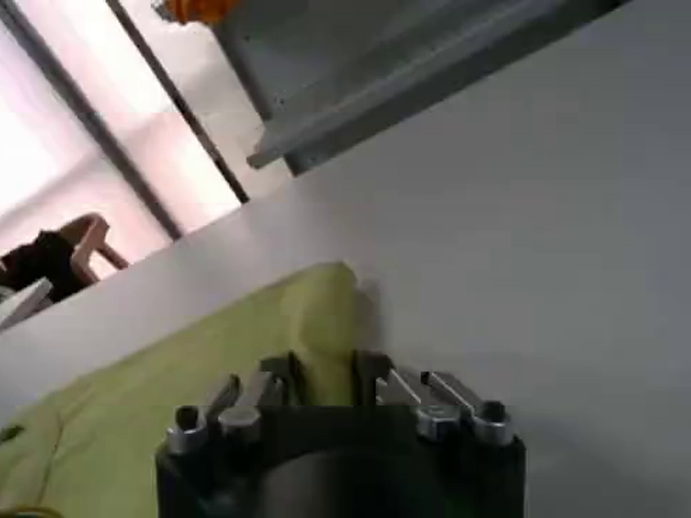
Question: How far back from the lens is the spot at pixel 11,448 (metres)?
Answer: It's about 0.337 metres away.

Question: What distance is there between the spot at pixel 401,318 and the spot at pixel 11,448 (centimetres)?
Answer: It comes to 32.1 centimetres.

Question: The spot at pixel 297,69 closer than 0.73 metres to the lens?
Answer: No.

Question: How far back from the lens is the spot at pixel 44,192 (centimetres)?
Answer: Its depth is about 191.9 centimetres.

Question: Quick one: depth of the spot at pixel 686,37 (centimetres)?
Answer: Close to 33.9 centimetres.

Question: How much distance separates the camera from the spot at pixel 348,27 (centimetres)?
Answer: Around 129.4 centimetres.

